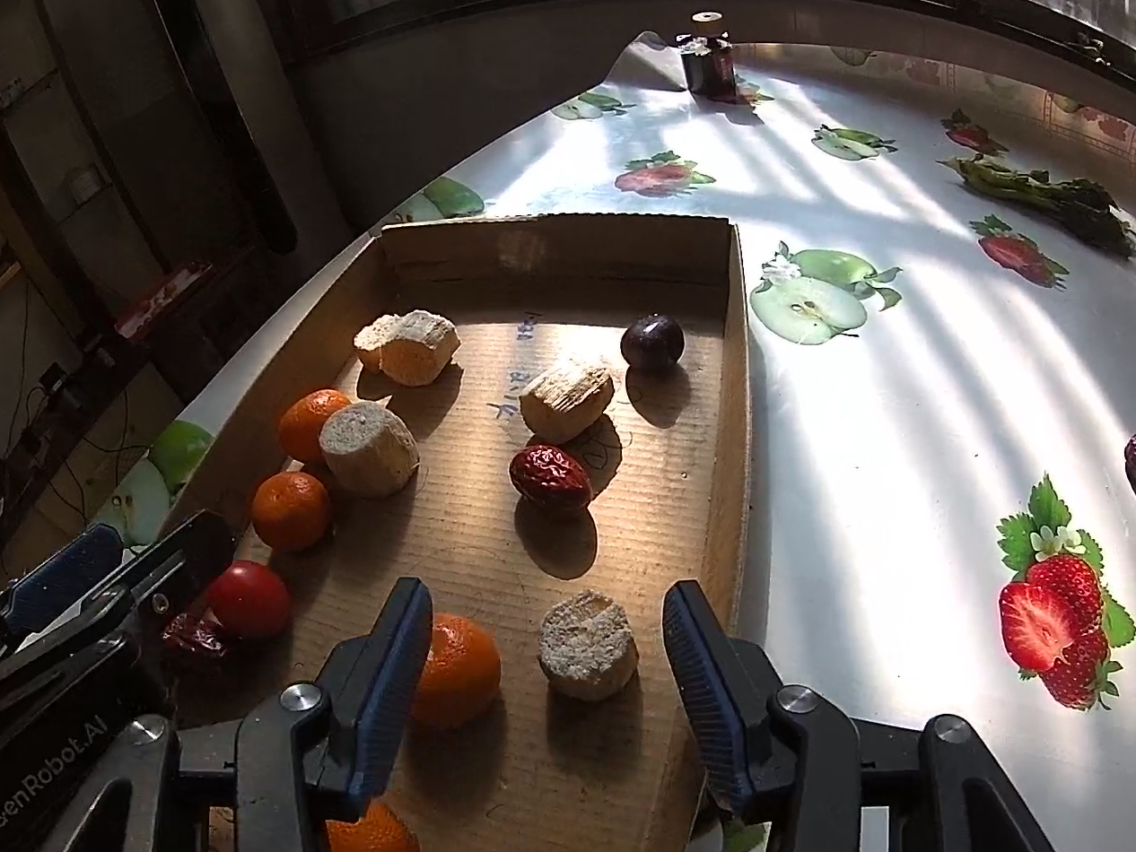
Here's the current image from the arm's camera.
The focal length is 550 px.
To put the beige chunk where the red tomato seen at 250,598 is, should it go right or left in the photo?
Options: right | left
left
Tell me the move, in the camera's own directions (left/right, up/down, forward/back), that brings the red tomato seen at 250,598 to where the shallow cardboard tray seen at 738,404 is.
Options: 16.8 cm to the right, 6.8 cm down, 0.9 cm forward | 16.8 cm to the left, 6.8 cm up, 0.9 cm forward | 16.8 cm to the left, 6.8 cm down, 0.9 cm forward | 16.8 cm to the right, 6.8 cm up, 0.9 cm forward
16.8 cm to the right, 6.8 cm up, 0.9 cm forward
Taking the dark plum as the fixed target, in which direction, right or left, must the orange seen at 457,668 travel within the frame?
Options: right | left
right
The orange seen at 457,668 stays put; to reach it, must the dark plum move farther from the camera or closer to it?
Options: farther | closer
closer
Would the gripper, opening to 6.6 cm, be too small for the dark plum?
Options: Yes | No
No
